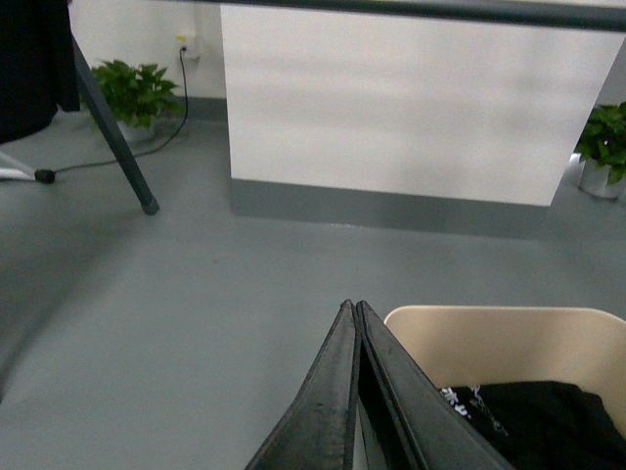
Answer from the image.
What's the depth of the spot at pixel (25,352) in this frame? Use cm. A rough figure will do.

Close to 72 cm.

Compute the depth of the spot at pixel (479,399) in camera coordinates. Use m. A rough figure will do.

0.63 m or so.

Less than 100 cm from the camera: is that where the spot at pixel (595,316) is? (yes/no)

yes

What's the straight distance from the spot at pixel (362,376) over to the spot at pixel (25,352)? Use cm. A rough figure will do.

roughly 86 cm

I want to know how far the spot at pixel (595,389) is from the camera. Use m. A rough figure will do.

0.61 m or so.

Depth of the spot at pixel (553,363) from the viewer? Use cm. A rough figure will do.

It's roughly 63 cm from the lens.

